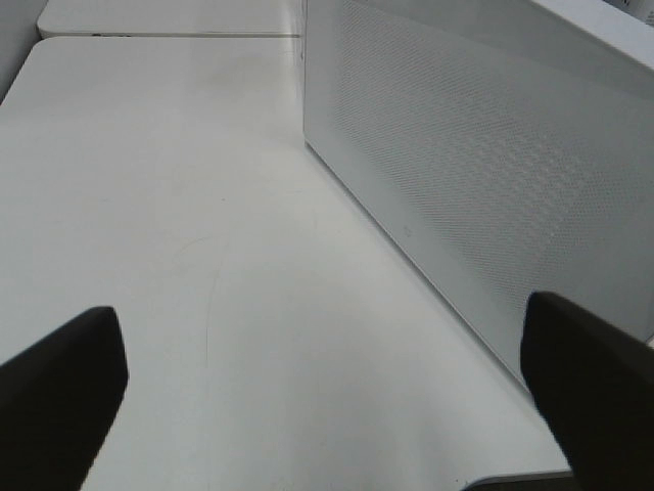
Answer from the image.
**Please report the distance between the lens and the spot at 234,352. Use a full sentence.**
The range from the camera to the spot at 234,352 is 38.8 cm.

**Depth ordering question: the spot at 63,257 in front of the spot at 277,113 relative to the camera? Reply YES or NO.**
YES

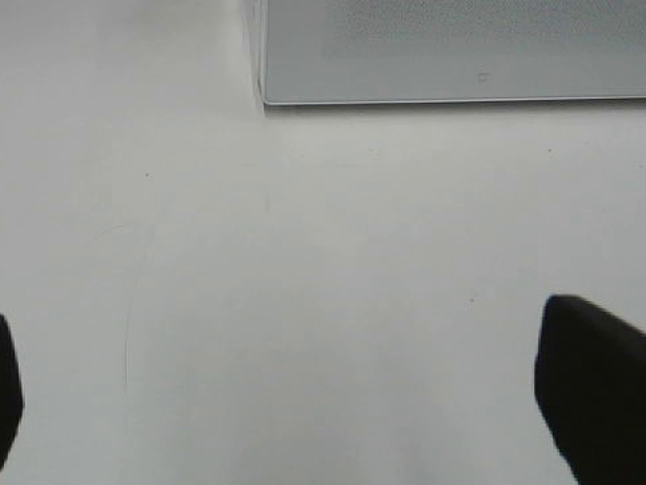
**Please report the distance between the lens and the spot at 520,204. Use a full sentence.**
The range from the camera to the spot at 520,204 is 49.9 cm.

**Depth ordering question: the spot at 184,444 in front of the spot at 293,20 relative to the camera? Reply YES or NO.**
YES

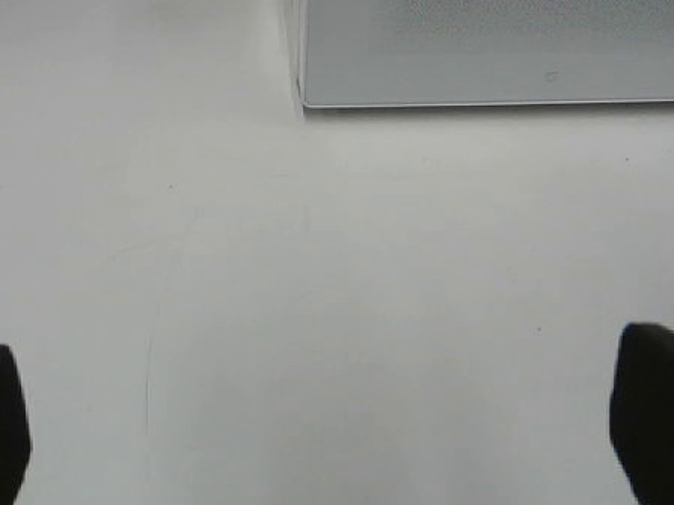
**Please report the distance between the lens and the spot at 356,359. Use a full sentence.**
The range from the camera to the spot at 356,359 is 41.6 cm.

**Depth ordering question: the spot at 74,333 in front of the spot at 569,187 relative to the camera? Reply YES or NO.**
YES

